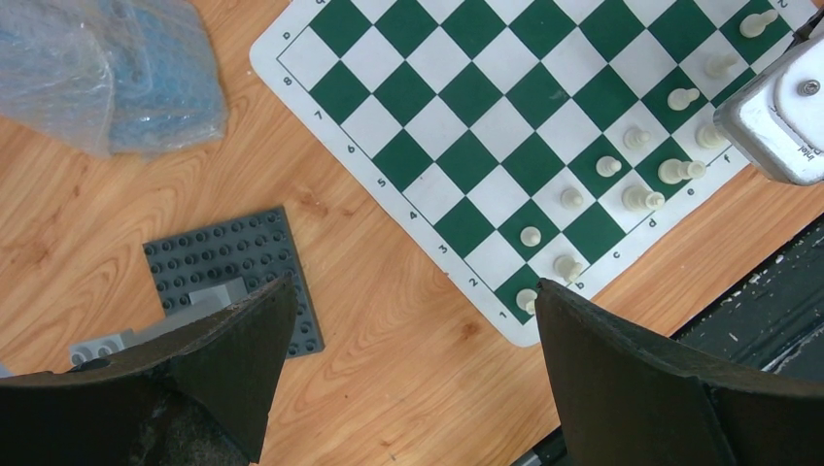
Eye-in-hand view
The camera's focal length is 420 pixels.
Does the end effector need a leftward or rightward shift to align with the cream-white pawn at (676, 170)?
From what I can see, right.
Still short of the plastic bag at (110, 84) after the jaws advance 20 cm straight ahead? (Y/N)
N
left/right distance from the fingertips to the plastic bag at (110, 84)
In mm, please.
Estimate: 186 mm to the left.
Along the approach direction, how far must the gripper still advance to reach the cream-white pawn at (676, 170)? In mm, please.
The cream-white pawn at (676, 170) is 162 mm ahead.
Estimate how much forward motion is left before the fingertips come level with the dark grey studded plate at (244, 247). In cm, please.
13.0 cm along the approach axis.
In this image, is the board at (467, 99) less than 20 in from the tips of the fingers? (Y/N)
Y
